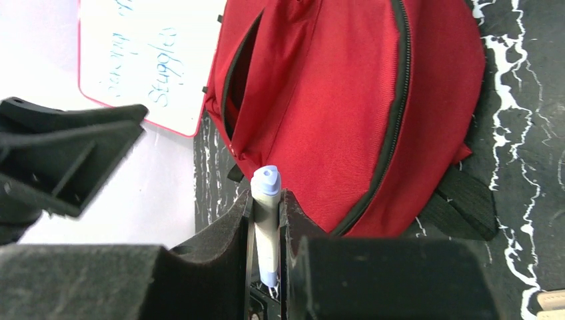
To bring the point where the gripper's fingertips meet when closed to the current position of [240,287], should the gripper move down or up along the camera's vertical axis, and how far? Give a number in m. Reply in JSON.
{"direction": "down", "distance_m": 0.018}

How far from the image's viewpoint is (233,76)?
34.1cm

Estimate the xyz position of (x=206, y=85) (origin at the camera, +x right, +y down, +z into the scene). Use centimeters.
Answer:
(-17.0, -17.3, 63.9)

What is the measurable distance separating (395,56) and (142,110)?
243 mm

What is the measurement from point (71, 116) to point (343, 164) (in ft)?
0.84

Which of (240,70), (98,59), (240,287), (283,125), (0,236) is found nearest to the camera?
(240,287)

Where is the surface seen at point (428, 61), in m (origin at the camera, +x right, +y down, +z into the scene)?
(0.105, -0.073, 0.207)

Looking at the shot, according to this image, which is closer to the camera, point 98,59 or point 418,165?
point 418,165

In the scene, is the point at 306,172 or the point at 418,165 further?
the point at 306,172

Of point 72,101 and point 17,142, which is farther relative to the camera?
point 72,101

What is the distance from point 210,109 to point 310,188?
32.0cm

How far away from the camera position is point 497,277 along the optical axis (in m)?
0.23

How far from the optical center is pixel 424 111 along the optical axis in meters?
0.22

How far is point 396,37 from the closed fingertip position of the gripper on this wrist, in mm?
127

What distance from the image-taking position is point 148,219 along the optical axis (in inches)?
30.02

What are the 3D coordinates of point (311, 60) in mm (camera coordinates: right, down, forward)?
(30, -108, 303)

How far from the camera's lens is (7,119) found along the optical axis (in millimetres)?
254

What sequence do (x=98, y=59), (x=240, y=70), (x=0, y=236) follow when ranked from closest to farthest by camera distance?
1. (x=0, y=236)
2. (x=240, y=70)
3. (x=98, y=59)

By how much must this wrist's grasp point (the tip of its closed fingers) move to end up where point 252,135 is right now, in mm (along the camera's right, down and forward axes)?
(-31, -53, 224)

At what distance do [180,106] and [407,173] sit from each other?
1.870 ft

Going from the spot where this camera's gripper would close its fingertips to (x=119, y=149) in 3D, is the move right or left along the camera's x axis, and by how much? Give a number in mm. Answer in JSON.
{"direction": "left", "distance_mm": 124}

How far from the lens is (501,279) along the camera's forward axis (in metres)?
0.23

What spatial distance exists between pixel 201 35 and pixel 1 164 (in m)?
0.47

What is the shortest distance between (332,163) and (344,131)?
30 mm

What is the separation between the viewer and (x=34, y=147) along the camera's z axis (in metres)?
0.21

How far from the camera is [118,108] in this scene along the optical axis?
285 mm

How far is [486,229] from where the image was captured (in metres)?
0.23
